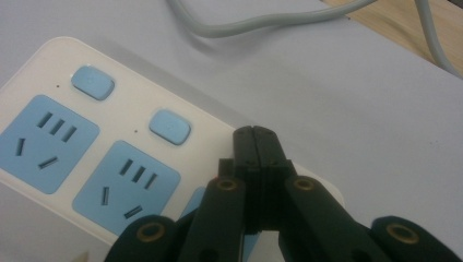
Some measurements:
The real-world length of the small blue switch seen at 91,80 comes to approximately 1.9 cm.
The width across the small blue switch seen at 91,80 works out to 1.2 cm.
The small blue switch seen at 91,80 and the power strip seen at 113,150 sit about 3.5 cm from each other.
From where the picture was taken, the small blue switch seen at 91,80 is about 10.9 cm away.
